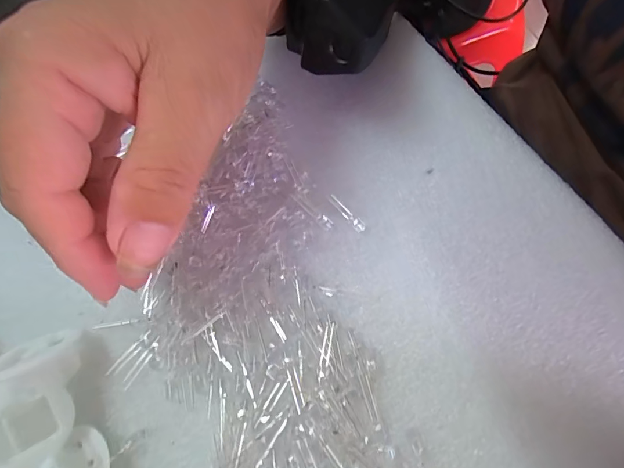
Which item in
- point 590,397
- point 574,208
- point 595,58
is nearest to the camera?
point 590,397

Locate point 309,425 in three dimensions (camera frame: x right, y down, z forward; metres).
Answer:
(0.000, 0.072, 0.153)

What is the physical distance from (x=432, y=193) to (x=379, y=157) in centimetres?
3.2

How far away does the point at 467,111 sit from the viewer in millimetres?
192

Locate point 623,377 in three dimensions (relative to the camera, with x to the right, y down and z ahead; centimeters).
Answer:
(12.1, 5.6, 14.4)

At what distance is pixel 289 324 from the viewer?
168 millimetres

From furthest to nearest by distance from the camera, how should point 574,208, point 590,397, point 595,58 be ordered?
1. point 595,58
2. point 574,208
3. point 590,397

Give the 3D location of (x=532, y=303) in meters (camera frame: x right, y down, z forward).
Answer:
(0.094, 0.029, 0.158)

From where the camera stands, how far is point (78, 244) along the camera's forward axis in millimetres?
126

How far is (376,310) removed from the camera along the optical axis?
16.8 cm

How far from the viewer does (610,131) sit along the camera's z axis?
0.205 metres

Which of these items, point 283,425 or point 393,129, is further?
point 393,129

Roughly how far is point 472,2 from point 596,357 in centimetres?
57.4

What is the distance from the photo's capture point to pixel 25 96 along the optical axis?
0.108m

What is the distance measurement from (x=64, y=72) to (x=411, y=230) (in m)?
0.138

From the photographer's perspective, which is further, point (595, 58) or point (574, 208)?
point (595, 58)

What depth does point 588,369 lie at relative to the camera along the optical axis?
14.7cm

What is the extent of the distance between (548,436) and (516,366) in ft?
0.083

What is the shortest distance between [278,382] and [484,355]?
0.274 feet

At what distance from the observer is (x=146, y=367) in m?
0.172

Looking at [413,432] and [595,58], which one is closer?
[413,432]

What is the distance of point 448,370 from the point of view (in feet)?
0.508

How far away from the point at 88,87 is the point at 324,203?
0.102m
